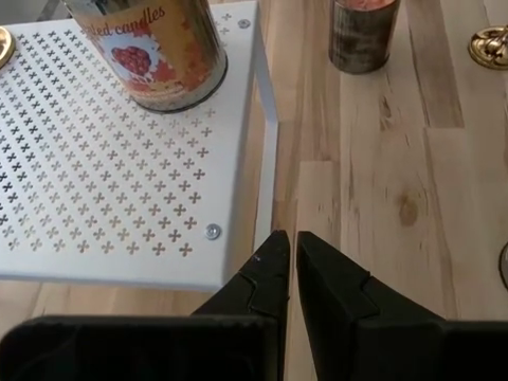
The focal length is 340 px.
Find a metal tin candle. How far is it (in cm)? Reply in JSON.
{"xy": [363, 17], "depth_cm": 36.3}
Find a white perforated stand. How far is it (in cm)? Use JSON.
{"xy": [79, 185], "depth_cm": 22.3}
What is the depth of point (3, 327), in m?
0.350
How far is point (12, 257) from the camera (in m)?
0.205
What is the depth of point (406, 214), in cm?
34.0
